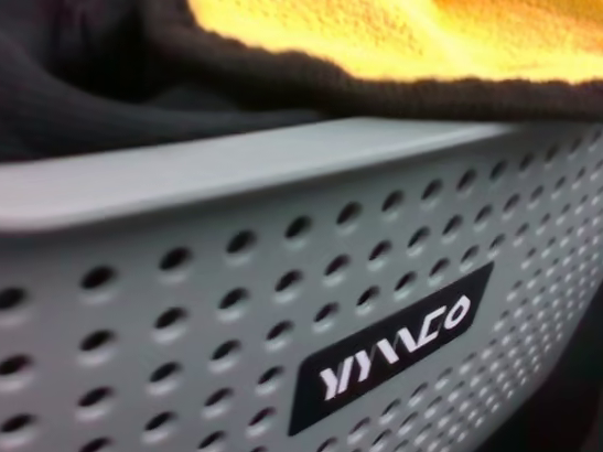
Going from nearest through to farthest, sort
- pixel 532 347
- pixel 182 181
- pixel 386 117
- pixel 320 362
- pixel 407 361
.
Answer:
pixel 182 181 → pixel 386 117 → pixel 320 362 → pixel 407 361 → pixel 532 347

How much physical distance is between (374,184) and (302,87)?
19mm

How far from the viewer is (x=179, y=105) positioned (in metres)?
0.100

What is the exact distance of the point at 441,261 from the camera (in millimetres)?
131

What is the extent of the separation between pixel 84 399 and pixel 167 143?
0.036 metres

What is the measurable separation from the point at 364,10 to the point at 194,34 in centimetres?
3.4

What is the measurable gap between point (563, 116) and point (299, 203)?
43 mm

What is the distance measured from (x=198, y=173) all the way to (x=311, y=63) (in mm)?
32

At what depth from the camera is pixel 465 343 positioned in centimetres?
16.0

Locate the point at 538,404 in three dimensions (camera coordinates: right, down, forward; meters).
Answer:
(0.082, 0.061, 0.233)

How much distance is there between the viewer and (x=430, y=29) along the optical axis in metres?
0.125

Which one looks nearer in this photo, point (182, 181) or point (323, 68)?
point (182, 181)

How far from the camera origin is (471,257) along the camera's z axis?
13.8 centimetres

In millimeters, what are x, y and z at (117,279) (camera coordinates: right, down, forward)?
(-22, 6, 80)

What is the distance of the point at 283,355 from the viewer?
0.110 m

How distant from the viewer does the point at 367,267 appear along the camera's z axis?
4.42 inches

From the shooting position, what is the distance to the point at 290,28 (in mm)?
124

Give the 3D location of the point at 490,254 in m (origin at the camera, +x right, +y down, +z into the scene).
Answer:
(0.040, 0.006, 0.143)

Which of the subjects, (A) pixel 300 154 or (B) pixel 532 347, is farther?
(B) pixel 532 347

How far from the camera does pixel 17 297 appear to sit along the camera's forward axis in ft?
0.243

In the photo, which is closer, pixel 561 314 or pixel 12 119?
pixel 12 119

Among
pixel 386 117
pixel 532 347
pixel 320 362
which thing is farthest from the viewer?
pixel 532 347
